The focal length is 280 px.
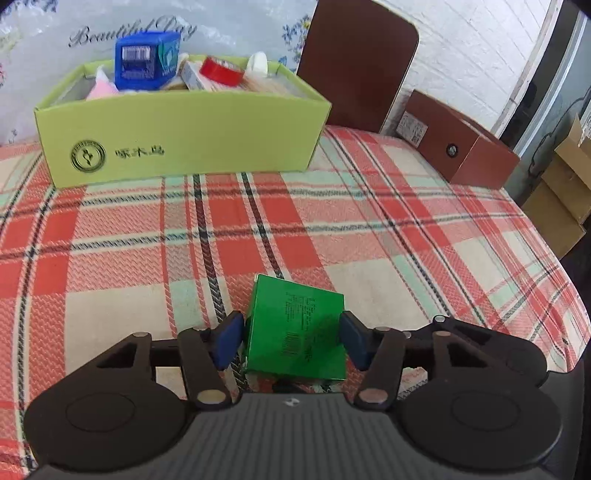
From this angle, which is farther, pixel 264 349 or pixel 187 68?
pixel 187 68

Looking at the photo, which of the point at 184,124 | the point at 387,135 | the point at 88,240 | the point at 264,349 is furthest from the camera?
the point at 387,135

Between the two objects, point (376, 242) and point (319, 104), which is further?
point (376, 242)

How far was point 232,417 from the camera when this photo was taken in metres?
0.053

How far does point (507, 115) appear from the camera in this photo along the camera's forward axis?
1.906 feet

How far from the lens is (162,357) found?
0.089 m

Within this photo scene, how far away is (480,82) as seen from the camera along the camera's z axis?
47.6 cm

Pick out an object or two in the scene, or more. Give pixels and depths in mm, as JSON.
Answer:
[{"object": "plaid counter", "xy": [369, 236], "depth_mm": 273}, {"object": "green box", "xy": [296, 332], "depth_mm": 143}, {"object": "yellow-green bin", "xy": [185, 133], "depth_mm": 213}]

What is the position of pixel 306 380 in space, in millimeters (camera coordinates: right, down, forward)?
(8, 71, 139)

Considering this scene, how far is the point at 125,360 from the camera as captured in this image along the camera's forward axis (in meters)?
0.079

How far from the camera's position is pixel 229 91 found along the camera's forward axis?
19.6 cm

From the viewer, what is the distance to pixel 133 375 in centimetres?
6.2

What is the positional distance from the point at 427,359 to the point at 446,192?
40.1 centimetres

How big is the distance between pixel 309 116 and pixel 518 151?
1.029 m

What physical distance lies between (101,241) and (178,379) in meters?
0.124

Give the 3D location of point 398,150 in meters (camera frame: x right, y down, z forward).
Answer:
(0.188, -0.176, 0.438)

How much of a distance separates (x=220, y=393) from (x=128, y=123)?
0.219 m

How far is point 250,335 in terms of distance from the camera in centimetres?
13.5
